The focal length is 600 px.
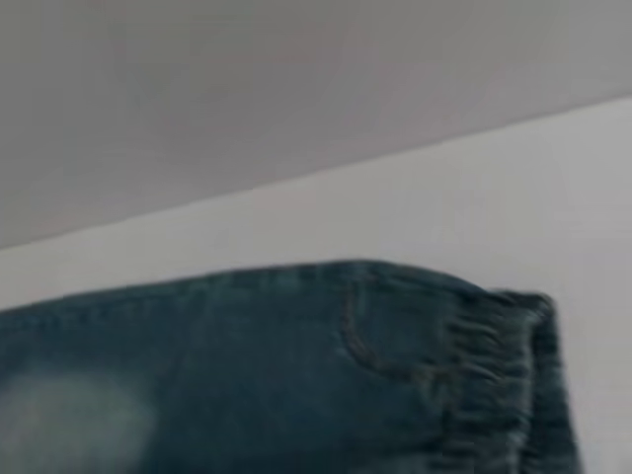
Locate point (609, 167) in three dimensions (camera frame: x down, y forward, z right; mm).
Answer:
(-46, 393, 187)

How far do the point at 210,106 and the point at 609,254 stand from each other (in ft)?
0.931

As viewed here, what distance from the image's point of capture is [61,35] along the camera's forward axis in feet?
1.280

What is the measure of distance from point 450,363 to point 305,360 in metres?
0.095

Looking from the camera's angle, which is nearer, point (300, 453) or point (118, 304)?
point (300, 453)

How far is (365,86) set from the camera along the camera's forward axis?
41.8 centimetres

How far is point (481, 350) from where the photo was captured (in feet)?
1.088

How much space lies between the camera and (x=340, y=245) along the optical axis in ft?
1.448

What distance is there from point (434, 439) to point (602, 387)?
91 millimetres

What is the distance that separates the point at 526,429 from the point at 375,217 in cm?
19.3

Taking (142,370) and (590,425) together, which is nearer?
(590,425)

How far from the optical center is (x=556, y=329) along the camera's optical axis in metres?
0.338

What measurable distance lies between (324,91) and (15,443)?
33.9cm

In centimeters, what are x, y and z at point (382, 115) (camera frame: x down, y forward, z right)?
(-9.1, 44.0, 4.4)

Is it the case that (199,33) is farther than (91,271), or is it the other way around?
(91,271)

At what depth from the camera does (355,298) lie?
395mm

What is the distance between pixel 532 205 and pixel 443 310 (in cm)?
10.1

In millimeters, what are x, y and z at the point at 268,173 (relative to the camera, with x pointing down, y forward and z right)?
(-55, 500, -46)

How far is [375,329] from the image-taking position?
0.376 metres

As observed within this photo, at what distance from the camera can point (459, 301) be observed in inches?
14.05

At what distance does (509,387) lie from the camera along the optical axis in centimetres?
31.4
